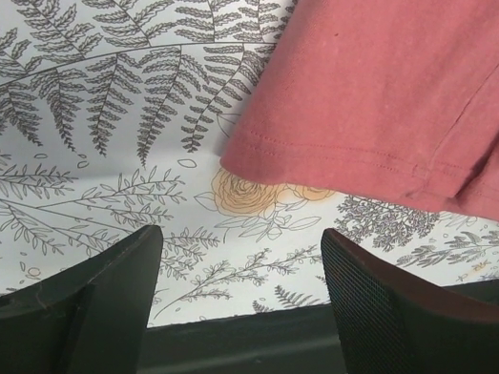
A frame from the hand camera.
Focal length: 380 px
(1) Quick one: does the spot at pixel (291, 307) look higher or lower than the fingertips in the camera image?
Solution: lower
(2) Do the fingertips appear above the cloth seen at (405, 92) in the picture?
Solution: no
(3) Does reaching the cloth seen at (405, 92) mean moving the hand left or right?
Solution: right
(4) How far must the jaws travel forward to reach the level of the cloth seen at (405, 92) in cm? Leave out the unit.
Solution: 7.1
